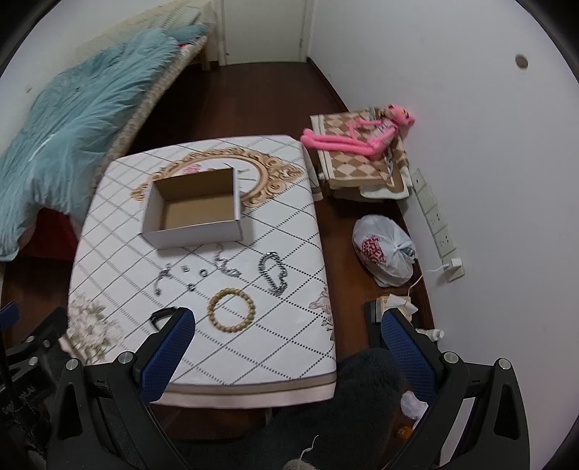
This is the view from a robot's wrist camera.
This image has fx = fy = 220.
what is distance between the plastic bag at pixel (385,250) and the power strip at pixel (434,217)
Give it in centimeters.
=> About 23.5 cm apart.
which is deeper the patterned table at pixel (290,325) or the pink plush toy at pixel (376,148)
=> Probably the pink plush toy.
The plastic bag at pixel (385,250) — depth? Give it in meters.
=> It's 0.710 m away.
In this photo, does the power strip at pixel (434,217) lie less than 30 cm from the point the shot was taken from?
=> No.
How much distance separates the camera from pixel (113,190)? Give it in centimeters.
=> Looks like 44.1 cm.
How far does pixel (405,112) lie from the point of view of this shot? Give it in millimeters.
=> That's 674 mm.
